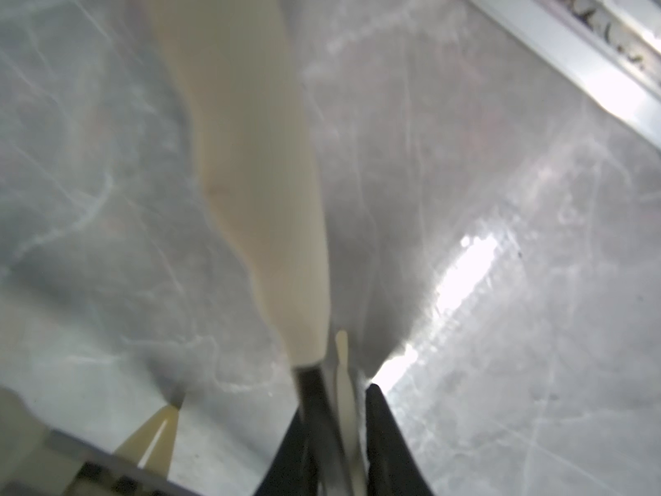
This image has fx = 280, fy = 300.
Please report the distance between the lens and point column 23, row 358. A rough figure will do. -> 12 centimeters.
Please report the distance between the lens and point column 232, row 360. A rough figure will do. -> 11 centimeters.
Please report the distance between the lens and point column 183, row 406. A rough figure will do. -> 12 centimeters.
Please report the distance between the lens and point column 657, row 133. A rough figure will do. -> 7 centimeters.
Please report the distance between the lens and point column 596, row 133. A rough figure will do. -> 7 centimeters.
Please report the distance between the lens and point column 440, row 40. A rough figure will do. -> 7 centimeters.
